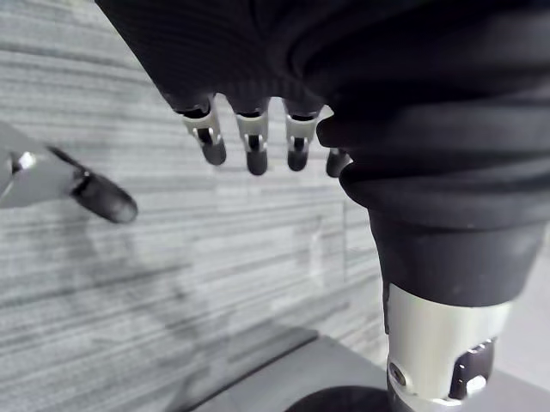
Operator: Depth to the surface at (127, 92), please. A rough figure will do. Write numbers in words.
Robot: Fifty-four centimetres
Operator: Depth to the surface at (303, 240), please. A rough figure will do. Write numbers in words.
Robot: Eighty-four centimetres
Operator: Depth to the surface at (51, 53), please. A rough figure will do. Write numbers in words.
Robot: Forty-six centimetres
